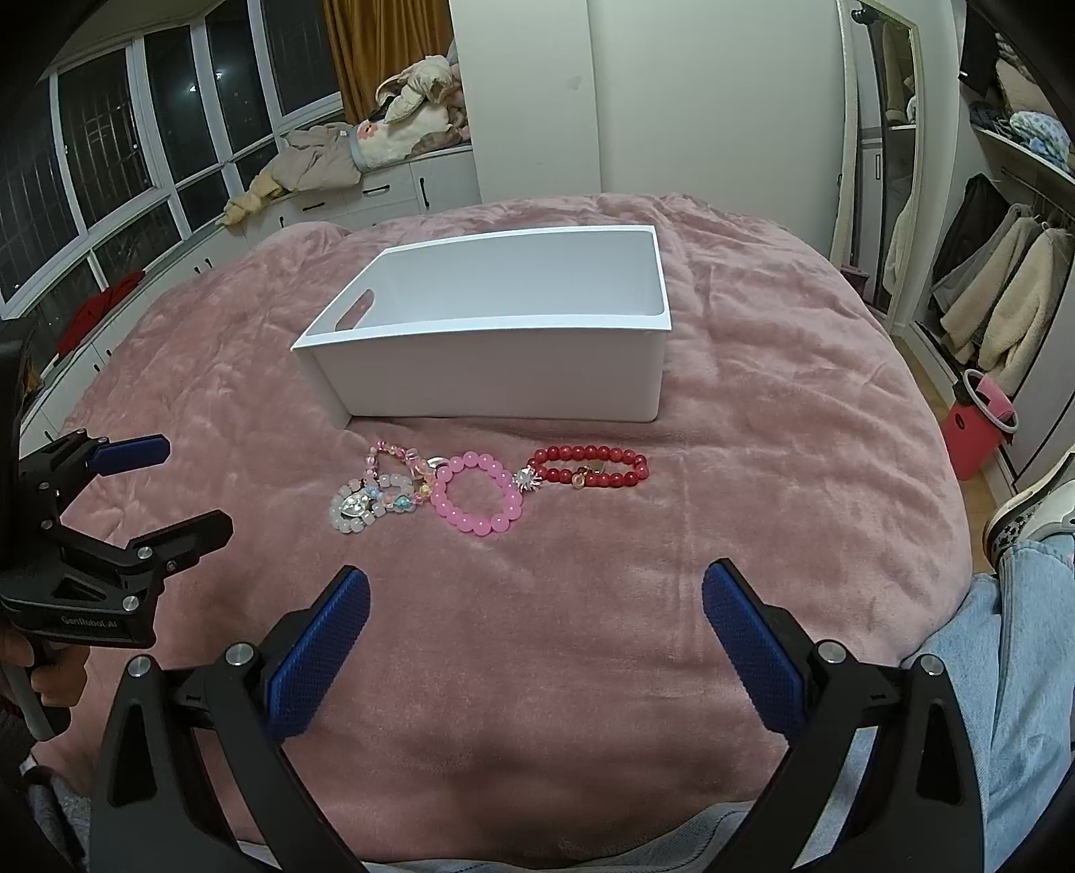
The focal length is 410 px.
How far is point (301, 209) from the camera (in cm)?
146.8
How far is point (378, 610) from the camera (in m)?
0.234
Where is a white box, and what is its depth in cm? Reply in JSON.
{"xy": [546, 322], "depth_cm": 24.5}
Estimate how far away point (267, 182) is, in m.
1.335
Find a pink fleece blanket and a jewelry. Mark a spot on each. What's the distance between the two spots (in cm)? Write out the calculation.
Pink fleece blanket: pixel (539, 695), depth ≈ 18.7 cm
Jewelry: pixel (479, 526), depth ≈ 26.8 cm
Gap in the image plane ≈ 8.6 cm
Depth gap = 26.8 − 18.7 = 8.1 cm
Straight-line distance = √(gap in the image plane² + depth gap²) = √(8.6² + 8.1²) = 11.8 cm
